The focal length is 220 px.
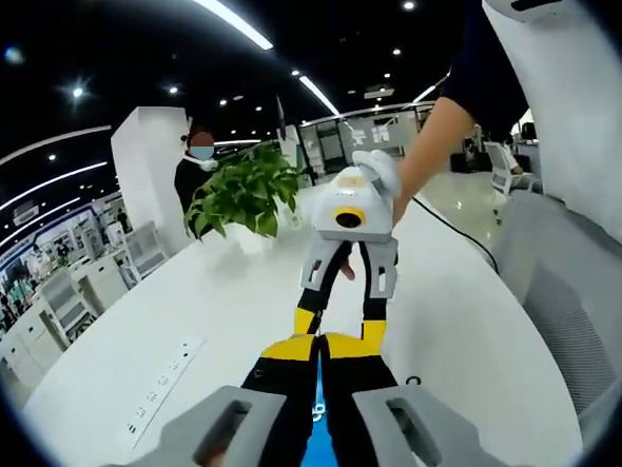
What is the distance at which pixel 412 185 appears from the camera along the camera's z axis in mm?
268

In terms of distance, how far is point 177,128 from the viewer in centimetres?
281.0

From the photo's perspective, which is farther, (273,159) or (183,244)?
(183,244)

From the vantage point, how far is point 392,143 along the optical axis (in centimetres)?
516.5

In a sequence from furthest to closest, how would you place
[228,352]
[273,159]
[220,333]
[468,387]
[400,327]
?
[273,159]
[220,333]
[228,352]
[400,327]
[468,387]

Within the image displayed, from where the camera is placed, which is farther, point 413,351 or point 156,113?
point 156,113

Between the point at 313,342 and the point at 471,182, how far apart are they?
4.988 metres

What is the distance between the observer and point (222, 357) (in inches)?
12.32

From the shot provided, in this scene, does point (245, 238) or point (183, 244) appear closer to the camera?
point (245, 238)

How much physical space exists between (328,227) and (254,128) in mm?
5479

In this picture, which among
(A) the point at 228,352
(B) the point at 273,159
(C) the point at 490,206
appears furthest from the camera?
(C) the point at 490,206

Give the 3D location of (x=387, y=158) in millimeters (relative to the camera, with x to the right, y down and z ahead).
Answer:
(68, -67, 183)

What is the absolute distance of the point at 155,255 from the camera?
2021 millimetres

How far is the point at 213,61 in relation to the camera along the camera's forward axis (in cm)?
221.6

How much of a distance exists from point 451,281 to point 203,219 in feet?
2.047

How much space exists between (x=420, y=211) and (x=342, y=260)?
0.602 metres

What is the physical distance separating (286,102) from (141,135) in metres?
3.377

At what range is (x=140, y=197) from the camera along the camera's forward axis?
243.4cm

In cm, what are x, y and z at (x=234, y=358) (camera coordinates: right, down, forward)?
(-12.7, 20.5, 30.8)

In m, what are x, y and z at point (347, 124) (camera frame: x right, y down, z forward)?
(0.918, -2.789, 5.180)

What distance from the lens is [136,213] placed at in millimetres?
2547

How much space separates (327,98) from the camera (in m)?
4.807

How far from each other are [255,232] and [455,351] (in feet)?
1.855
